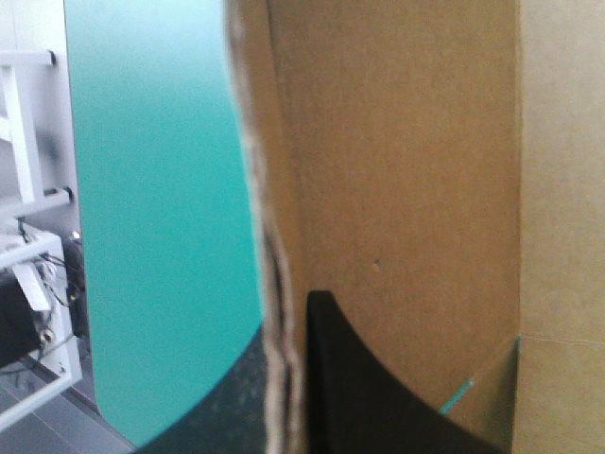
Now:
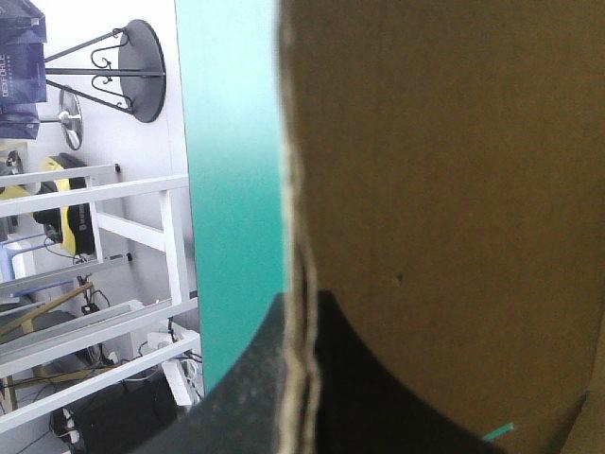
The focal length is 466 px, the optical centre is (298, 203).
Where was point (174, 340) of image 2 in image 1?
[27, 242]
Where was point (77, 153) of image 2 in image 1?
out of view
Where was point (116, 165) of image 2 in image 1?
out of view
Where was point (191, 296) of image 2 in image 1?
[46, 195]
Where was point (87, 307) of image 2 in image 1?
out of view
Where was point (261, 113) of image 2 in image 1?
out of view
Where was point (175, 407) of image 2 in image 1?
[30, 312]
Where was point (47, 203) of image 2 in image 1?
out of view
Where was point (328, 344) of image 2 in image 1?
on the gripper
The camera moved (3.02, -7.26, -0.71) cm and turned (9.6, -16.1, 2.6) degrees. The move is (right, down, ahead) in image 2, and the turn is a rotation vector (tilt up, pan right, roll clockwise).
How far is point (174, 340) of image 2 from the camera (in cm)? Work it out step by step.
Match in image 1: (27, 242)
Lens distortion: small
With the camera's turn undone = (27, 242) rotated by (-9.6, 16.1, -2.6) degrees = (180, 323)
Parallax in y = 323 - 340 = -17 px
Pixels from centre = 323 - 203 = 120 px
Depth = (focal length · move down - pixels from centre · move ahead) / parallax = (466 · (-7.26) - 120 · (-0.71)) / (-17) = (-3383.16 - (-85.2)) / (-17) = -3297.96 / (-17) = 194.0 cm
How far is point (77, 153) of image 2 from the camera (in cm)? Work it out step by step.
Match in image 1: out of view, so can't triangulate
Depth ≈ 292.7 cm
